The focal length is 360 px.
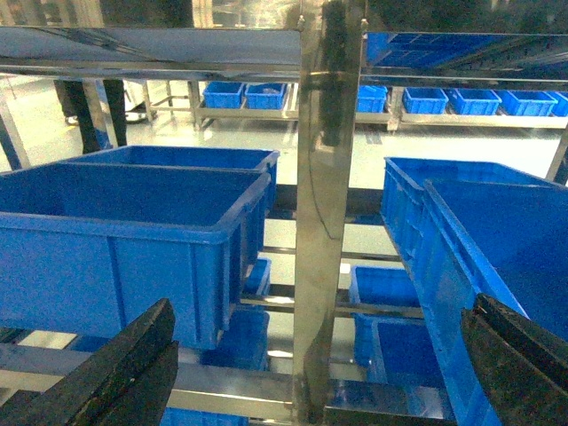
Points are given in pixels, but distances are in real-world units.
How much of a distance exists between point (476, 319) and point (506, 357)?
0.045 ft

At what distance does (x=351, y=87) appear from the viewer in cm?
24.3

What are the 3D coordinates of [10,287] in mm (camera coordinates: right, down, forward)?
(-370, 84, 468)

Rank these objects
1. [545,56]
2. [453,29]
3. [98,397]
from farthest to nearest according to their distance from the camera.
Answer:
[545,56]
[453,29]
[98,397]

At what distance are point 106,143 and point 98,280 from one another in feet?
2.495

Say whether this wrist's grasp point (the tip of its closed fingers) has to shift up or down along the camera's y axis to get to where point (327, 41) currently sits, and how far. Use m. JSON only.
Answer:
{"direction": "up", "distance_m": 0.139}

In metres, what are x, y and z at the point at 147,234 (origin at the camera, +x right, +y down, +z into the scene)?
(-0.159, 0.013, 0.394)

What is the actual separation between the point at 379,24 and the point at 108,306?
437 millimetres

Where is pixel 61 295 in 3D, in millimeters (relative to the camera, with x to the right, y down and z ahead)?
(-298, 94, 461)

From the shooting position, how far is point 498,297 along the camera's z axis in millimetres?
304

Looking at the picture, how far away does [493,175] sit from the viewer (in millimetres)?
989

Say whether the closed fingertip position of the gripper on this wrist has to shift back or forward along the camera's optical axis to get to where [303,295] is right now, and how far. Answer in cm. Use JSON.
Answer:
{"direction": "forward", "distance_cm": 22.9}

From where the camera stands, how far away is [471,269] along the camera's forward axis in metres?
0.366

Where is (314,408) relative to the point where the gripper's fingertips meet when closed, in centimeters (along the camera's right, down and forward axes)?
(1.6, 19.2, 31.4)

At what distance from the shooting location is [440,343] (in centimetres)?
44.3

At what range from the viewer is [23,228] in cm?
42.3

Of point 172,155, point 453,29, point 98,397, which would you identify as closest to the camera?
point 98,397

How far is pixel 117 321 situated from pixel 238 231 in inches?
7.59

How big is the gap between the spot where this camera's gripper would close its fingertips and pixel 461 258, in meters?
0.341

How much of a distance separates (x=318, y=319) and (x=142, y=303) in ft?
0.781

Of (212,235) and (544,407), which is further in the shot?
(212,235)

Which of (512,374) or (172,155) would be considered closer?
(512,374)

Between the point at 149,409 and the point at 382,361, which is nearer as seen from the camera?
the point at 149,409

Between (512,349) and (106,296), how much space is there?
0.470 meters

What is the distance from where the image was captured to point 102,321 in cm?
46.7

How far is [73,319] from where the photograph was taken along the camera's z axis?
473mm

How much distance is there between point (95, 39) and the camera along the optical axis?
313 mm
